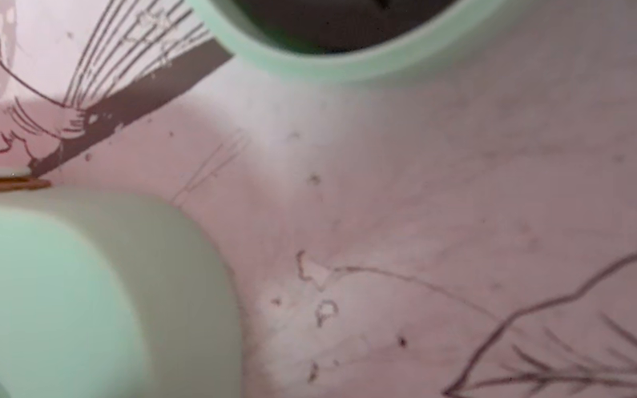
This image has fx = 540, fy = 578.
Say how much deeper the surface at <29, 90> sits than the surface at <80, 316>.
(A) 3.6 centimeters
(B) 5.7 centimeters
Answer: (A)
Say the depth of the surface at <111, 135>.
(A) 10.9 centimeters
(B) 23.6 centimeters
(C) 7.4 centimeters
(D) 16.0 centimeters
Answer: (A)
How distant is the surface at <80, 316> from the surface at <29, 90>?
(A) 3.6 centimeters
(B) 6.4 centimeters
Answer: (B)
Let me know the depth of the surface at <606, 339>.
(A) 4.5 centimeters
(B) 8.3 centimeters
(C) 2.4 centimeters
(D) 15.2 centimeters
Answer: (B)
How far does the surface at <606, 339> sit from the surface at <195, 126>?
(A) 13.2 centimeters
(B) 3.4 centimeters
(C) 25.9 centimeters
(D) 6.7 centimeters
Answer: (D)
